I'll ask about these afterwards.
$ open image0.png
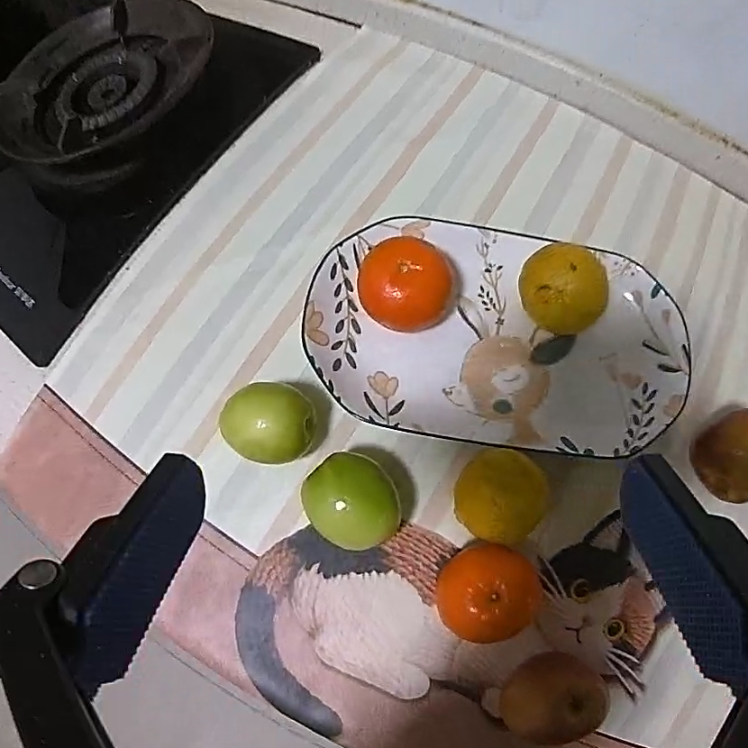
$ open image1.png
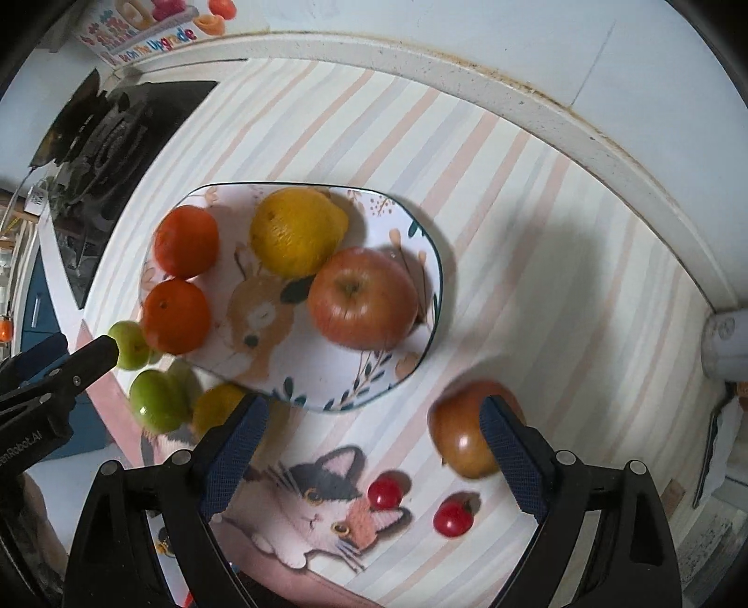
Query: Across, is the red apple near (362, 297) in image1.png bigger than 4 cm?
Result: Yes
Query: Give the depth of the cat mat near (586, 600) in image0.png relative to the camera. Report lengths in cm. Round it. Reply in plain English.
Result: The distance between the lens and the cat mat near (586, 600) in image0.png is 32 cm.
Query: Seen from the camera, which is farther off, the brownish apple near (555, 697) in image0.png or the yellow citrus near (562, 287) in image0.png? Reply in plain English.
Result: As for the brownish apple near (555, 697) in image0.png and the yellow citrus near (562, 287) in image0.png, the farther away is the yellow citrus.
